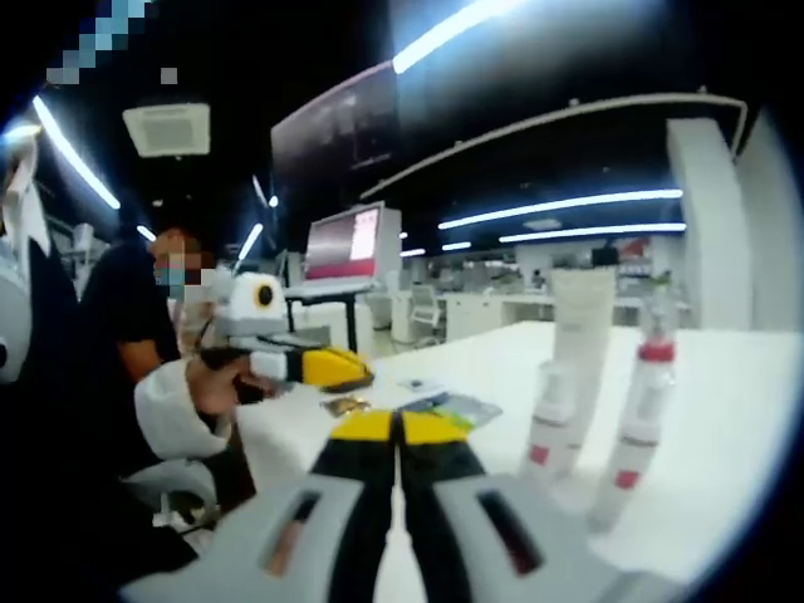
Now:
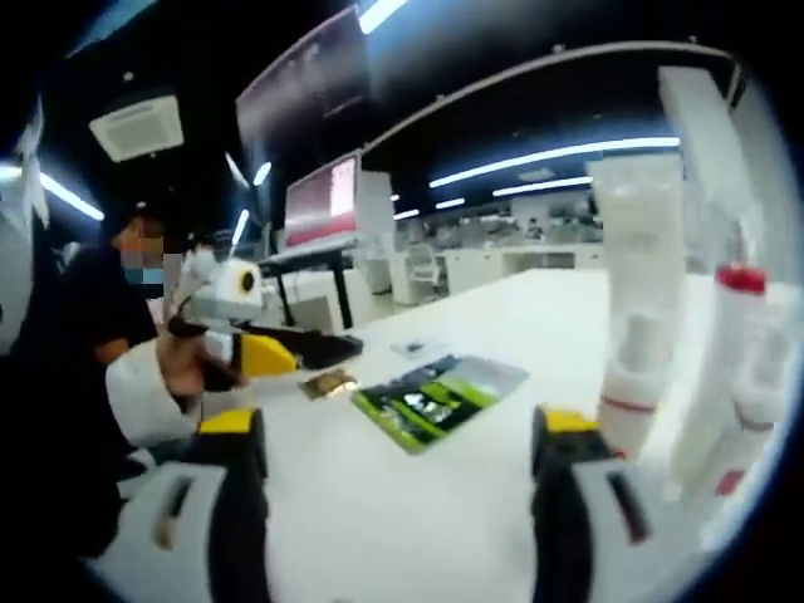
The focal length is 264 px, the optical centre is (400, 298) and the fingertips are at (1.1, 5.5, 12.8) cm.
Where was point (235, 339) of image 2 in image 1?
[289, 356]
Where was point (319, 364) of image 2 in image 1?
[339, 390]
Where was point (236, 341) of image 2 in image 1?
[292, 357]
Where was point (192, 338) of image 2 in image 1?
[235, 360]
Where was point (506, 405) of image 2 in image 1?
[480, 433]
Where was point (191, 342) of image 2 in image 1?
[235, 362]
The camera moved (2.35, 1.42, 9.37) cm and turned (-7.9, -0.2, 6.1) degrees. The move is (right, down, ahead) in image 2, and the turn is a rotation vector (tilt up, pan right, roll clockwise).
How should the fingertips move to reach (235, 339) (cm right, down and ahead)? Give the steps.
In image 1: (289, 356)
Lens distortion: too large to triangulate
Depth ≈ 21.1 cm
Right of the camera ≈ -15.5 cm
Down from the camera ≈ 3.9 cm
Offset = (right, down, depth) - fingertips = (-15.5, 3.9, 21.1) - (1.1, 5.5, 12.8) = (-16.6, -1.6, 8.3) cm
Is that point where the fingertips would close? no
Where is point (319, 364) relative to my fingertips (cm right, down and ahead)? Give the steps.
In image 1: (339, 390)
Lens distortion: small
Without the rotation = (339, 390) rotated by (7.9, 0.2, -6.1) degrees = (350, 356)
Shift in x = 350 - 319 = 31 px
Pixels from centre = 350 - 400 = -50 px
Depth = (focal length · move right - pixels from centre · move ahead) / shift = (264 · 2.35 - (-50) · 9.37) / 31 = (620.4 - (-468.5)) / 31 = 1088.9 / 31 = 35.1 cm
Right of the camera ≈ -11.3 cm
Down from the camera ≈ 9.4 cm
Offset = (right, down, depth) - fingertips = (-11.3, 9.4, 35.1) - (1.1, 5.5, 12.8) = (-12.4, 3.9, 22.3) cm
Is that point where the fingertips would close? no
